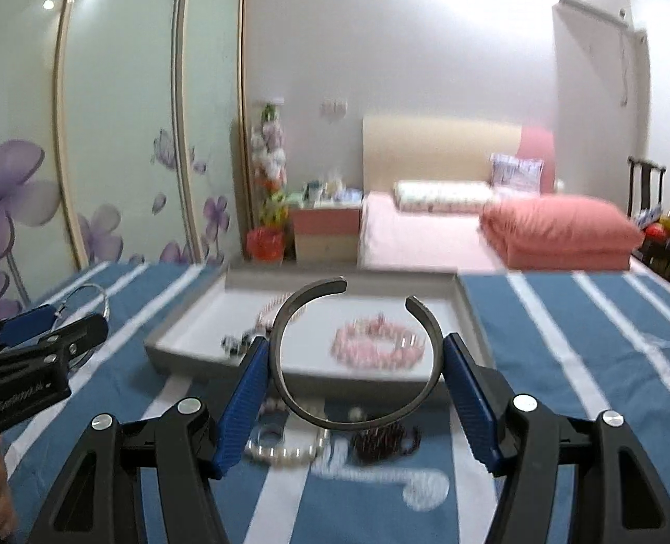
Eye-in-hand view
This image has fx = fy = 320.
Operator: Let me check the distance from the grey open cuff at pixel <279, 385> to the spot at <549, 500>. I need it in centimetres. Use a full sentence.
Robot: The actual distance between the grey open cuff at pixel <279, 385> and the spot at <549, 500> is close to 10cm.
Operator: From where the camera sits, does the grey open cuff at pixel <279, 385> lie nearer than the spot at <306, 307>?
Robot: yes
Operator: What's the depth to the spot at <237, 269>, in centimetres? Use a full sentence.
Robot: The spot at <237, 269> has a depth from the camera of 46cm.
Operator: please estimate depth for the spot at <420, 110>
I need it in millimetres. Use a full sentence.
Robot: The camera is separated from the spot at <420, 110> by 2012mm.
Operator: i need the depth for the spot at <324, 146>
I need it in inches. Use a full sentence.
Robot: The camera is separated from the spot at <324, 146> by 86in.
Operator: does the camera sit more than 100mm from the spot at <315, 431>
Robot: yes
